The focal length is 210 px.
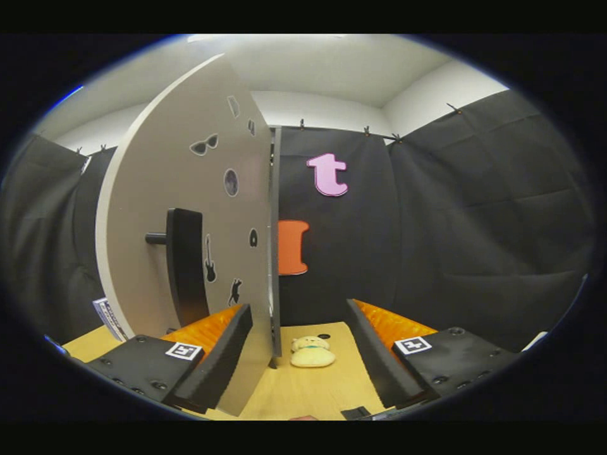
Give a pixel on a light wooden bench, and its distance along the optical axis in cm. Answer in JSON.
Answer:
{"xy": [328, 385], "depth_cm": 44.7}

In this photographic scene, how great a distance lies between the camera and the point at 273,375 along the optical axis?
0.503 meters

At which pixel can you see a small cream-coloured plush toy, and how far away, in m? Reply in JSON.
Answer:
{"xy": [312, 352], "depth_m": 0.590}

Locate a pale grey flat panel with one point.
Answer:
(183, 189)

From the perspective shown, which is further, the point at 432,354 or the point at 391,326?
the point at 391,326

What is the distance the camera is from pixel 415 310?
0.878 m

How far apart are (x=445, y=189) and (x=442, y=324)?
73.9cm

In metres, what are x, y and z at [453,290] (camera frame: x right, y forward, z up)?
(0.689, 0.721, -0.317)

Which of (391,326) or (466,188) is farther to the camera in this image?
(466,188)

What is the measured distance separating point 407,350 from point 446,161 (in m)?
1.059

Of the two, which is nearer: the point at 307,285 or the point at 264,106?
the point at 307,285

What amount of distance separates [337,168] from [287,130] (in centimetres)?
36.9

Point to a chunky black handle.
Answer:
[184,265]

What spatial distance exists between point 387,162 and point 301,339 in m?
1.118

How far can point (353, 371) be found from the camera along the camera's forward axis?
523mm

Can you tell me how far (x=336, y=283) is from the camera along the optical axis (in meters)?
0.972

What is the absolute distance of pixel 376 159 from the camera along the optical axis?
1067mm

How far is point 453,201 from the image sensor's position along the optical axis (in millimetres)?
780

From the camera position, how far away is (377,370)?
0.076m

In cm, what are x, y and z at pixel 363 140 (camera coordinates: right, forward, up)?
(35.3, 107.5, 58.1)

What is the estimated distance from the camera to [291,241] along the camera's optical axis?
950 mm
